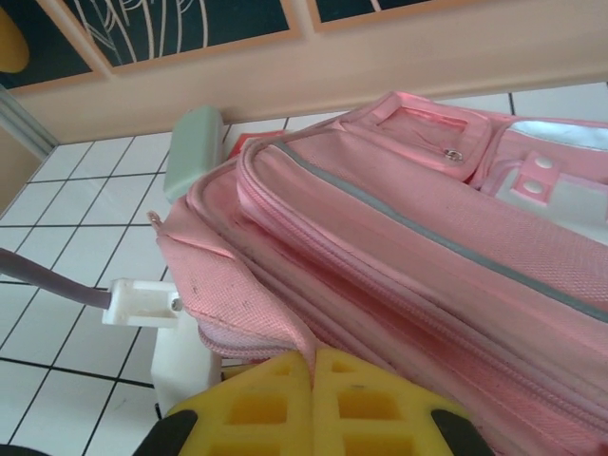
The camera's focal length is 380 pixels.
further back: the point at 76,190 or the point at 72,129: The point at 72,129.
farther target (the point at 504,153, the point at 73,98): The point at 73,98.
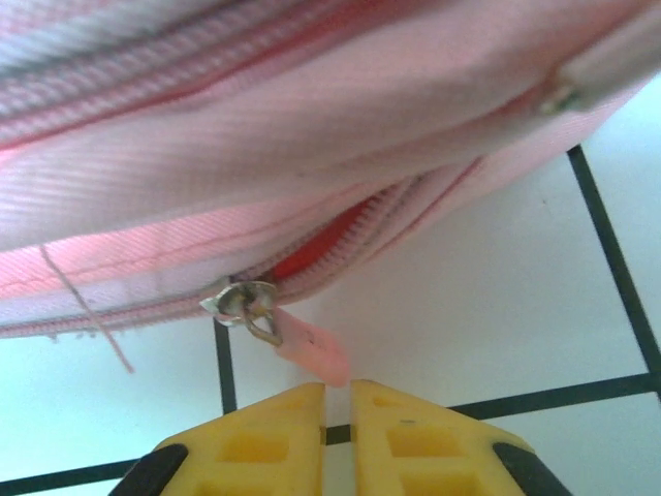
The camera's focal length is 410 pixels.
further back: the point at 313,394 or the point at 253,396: The point at 253,396.
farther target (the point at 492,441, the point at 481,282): The point at 481,282.
